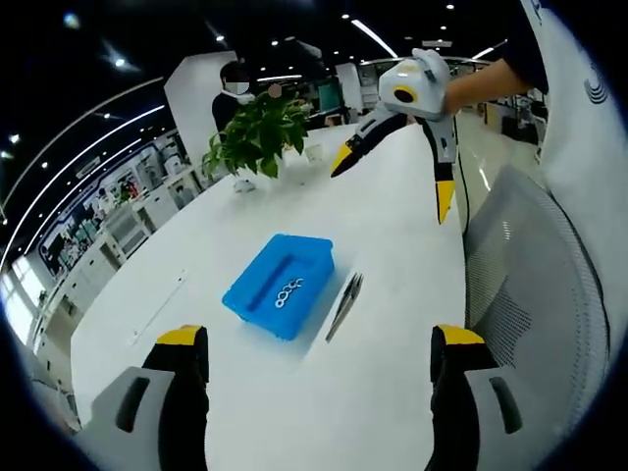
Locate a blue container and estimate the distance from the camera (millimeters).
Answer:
(280, 284), 357 millimeters

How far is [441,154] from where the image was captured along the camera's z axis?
19.9 centimetres

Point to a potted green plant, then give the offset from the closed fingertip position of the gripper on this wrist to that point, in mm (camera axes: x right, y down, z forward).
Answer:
(258, 132), offset (-174, -355, 407)

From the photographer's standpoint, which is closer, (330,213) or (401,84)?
(401,84)

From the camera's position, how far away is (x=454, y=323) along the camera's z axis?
0.704 ft

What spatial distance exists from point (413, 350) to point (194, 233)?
0.72m

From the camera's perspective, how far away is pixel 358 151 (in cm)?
26.4

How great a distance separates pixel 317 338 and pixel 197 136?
13.449ft

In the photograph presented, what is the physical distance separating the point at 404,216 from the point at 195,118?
4024mm

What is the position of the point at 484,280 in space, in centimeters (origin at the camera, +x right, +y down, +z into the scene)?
(27.5, 7.2, 25.6)

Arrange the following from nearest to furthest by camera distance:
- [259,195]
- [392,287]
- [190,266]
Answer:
[392,287] < [190,266] < [259,195]

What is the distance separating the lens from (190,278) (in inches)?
17.27

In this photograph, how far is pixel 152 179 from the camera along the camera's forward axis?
94.21 inches

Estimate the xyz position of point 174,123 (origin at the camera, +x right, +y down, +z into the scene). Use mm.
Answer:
(-2864, -2256, 2916)

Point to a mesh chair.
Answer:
(531, 284)

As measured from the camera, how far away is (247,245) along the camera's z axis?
0.49 metres

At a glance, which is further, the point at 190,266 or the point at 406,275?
the point at 190,266

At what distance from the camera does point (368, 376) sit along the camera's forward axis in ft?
0.66

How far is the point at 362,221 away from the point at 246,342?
0.33 m

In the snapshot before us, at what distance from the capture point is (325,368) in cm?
22.2
